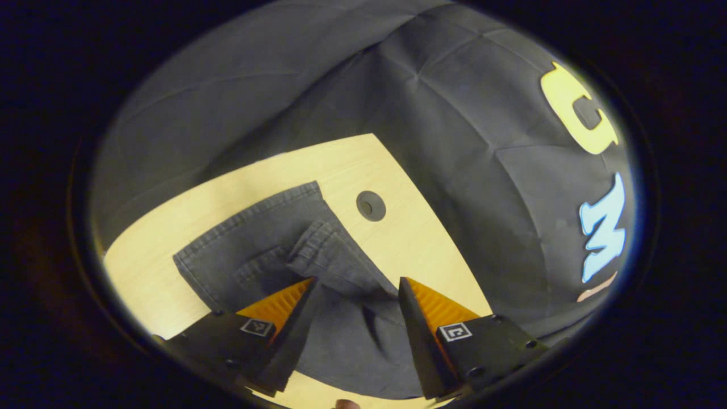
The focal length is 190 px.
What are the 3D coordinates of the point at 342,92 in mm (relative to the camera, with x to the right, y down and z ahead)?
(-106, -669, 746)

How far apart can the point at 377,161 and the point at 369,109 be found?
0.442m

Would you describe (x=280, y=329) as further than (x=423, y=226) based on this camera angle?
No

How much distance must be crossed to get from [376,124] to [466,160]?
0.397m

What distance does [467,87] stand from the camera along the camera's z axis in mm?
383

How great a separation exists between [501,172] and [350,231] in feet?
1.564

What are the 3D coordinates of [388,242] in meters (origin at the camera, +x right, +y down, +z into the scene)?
(0.046, 0.072, 0.324)

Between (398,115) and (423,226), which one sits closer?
(423,226)

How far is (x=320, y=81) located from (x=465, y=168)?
2.609 ft

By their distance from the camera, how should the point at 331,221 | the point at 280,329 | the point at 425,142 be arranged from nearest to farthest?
the point at 280,329 < the point at 331,221 < the point at 425,142

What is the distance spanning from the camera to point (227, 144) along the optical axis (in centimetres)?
63.9

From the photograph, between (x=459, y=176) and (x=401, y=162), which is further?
(x=401, y=162)

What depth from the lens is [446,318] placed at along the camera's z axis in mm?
79

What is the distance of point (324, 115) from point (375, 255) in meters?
0.936

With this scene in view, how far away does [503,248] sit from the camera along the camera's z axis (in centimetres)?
46.6

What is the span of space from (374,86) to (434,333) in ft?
2.846

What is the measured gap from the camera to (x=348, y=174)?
34.9 cm

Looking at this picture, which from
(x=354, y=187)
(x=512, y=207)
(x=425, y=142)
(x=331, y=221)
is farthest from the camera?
(x=425, y=142)

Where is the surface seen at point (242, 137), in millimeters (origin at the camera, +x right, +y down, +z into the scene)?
(-594, -394, 680)

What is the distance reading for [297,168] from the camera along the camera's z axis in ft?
0.978

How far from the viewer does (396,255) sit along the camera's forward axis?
1.046 feet

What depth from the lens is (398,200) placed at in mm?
386

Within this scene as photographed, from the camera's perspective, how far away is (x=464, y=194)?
51.9 cm
